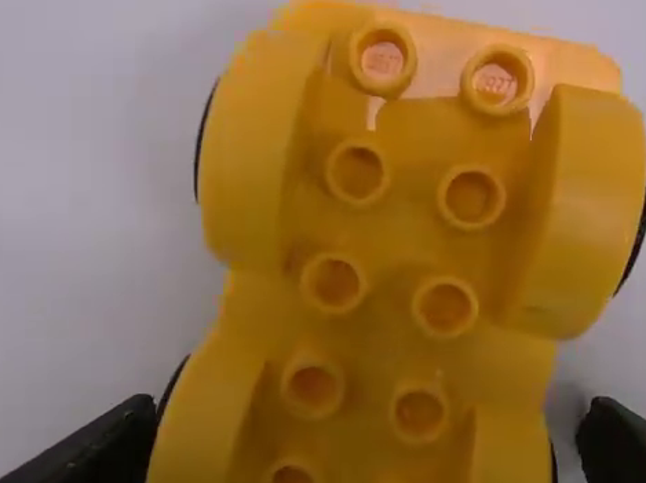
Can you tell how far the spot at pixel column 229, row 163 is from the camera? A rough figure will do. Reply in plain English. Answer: Estimated at 7 cm.
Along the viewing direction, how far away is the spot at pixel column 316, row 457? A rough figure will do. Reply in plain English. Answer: About 8 cm from the camera.
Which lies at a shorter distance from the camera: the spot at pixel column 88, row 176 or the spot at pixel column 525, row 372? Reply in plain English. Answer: The spot at pixel column 525, row 372 is nearer.
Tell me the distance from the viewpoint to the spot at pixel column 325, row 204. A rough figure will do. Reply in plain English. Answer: The spot at pixel column 325, row 204 sits about 7 cm away.
